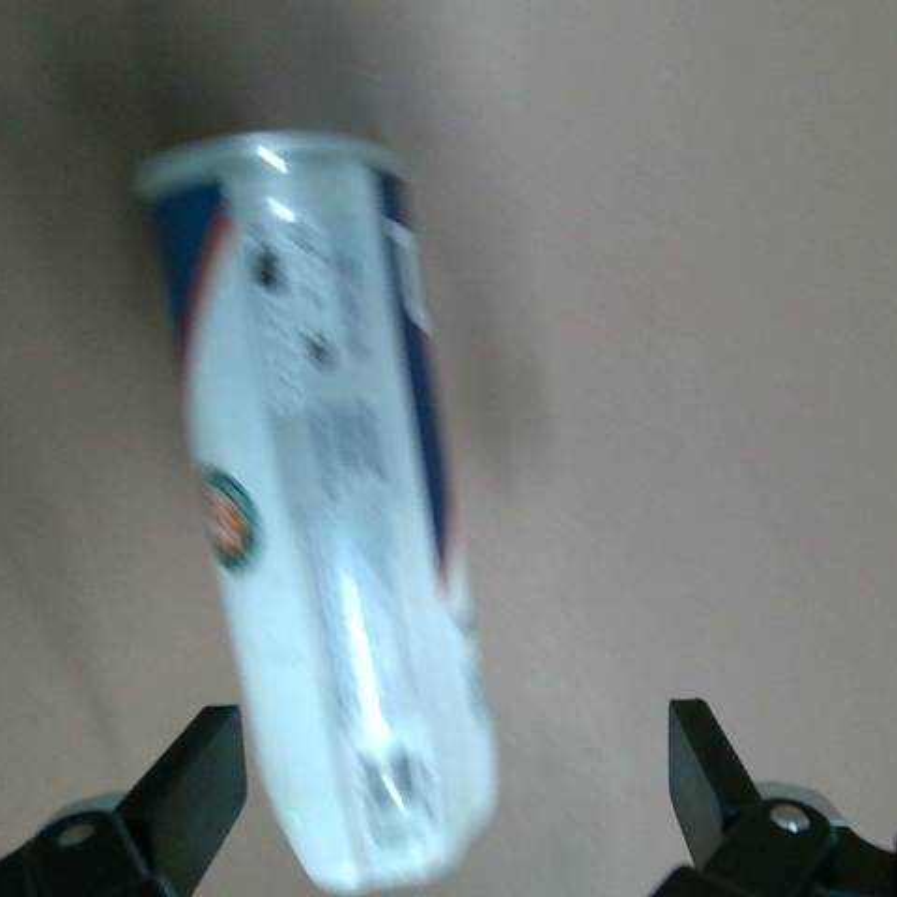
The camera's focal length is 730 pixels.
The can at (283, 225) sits 12.1 cm from the gripper's fingertips.
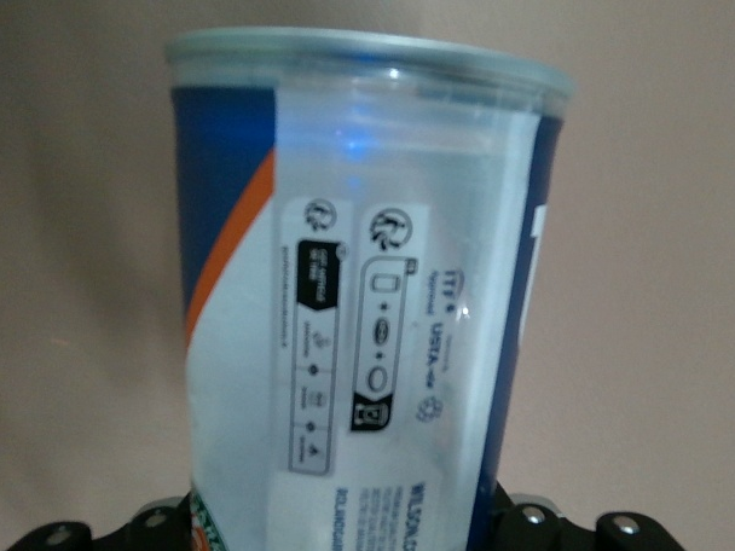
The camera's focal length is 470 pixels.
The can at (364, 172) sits 12.1 cm from the gripper's fingertips.
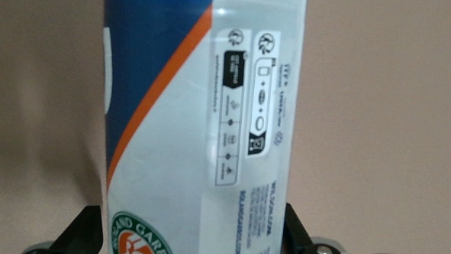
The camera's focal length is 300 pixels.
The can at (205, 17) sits 11.7 cm from the gripper's fingertips.
